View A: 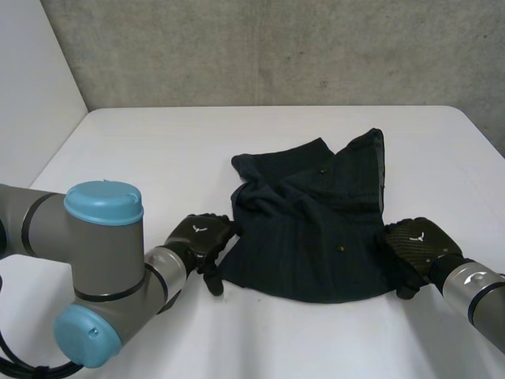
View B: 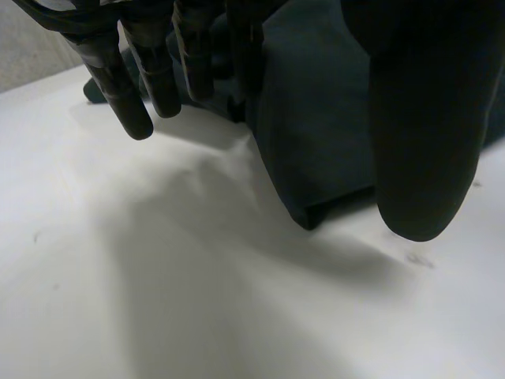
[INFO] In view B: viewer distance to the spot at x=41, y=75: 22.2 inches
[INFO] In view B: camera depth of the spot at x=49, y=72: 22.4 inches
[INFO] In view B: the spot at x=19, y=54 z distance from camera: 21.1 inches
